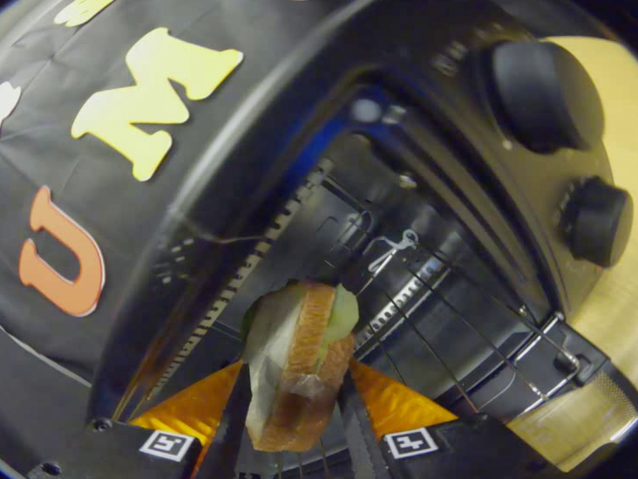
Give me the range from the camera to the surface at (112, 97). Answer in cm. 45.2
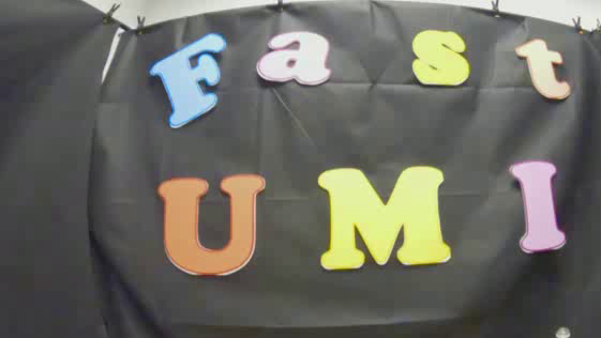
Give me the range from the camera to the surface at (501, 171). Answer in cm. 97.0
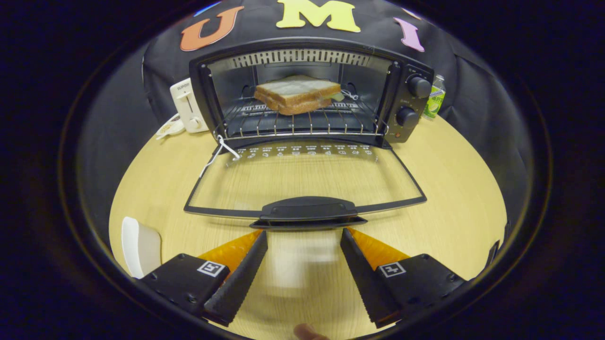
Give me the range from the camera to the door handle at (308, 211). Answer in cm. 12.1
